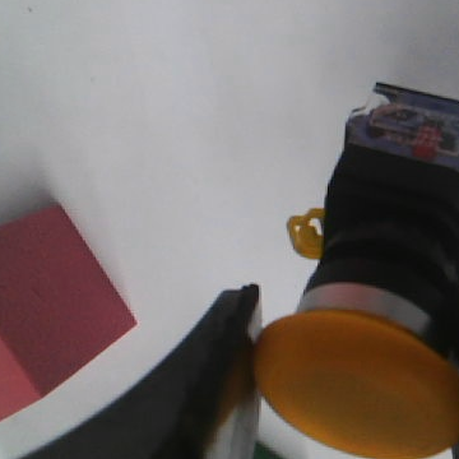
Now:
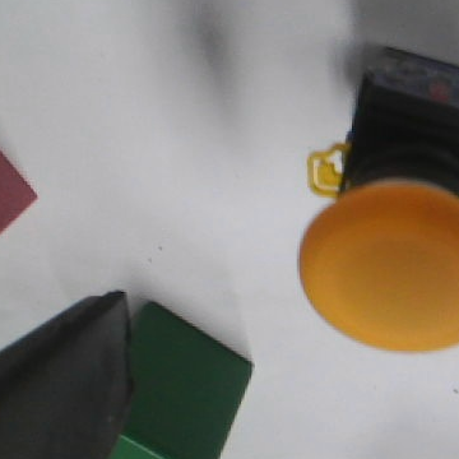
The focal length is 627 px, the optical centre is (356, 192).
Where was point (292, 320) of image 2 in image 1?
hidden
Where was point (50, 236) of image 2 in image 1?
[133, 360]
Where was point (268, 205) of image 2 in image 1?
hidden
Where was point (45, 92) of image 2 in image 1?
[148, 234]
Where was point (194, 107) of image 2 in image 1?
[255, 234]
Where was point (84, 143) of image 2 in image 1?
[172, 272]
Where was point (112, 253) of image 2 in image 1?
hidden
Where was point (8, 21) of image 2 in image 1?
[130, 184]
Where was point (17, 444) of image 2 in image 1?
on the gripper
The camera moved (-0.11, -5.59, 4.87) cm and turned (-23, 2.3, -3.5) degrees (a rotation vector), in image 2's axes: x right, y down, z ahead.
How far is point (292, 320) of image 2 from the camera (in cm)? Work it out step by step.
In image 1: hidden, so can't triangulate
Estimated depth ≈ 20.6 cm
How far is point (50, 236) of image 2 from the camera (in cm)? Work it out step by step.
In image 1: (133, 360)
Lens distortion: small
Without the rotation = (133, 360) rotated by (23, -2.3, 3.5) degrees = (107, 90)
Shift in y = 90 − 236 = -146 px
Pixels from centre = 90 − 192 = -102 px
Depth = (focal length × move down − pixels from centre × move ahead) / shift = (627 × (-5.59) − (-102) × 4.87) / (-146) = (-3504.93 − (-496.74)) / (-146) = -3008.19 / (-146) = 20.6 cm
